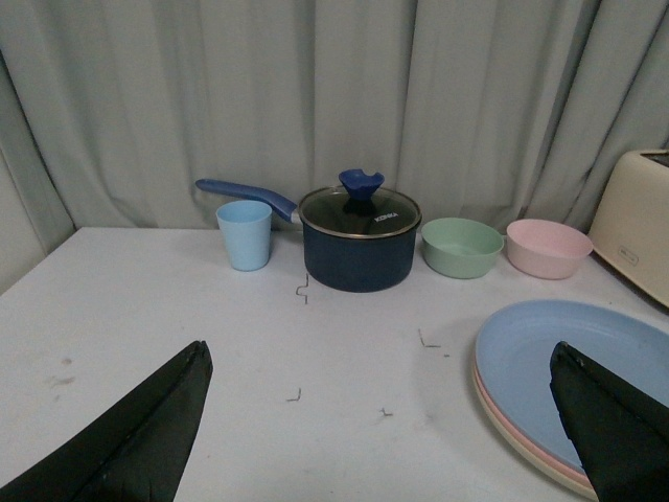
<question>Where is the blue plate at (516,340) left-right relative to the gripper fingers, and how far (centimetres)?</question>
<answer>right 19.4</answer>
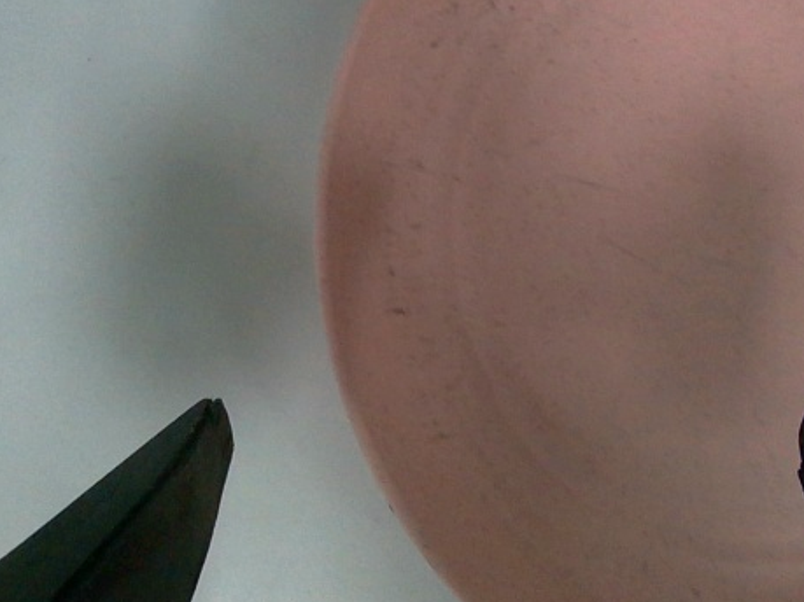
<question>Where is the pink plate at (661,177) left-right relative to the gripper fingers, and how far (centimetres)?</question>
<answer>right 4.7</answer>
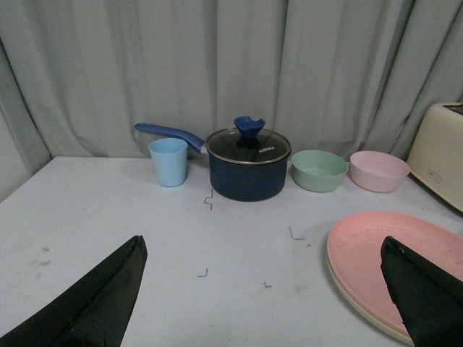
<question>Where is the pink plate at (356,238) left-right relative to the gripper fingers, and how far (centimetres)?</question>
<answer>right 19.1</answer>
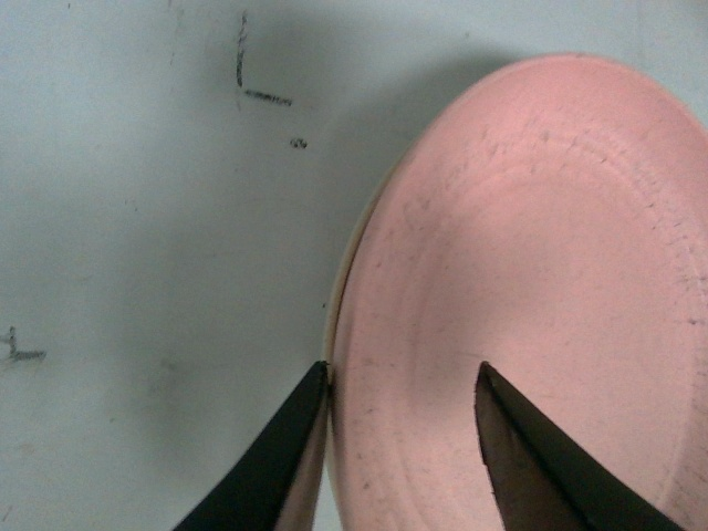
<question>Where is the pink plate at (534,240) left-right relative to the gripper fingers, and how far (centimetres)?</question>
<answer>right 6.0</answer>
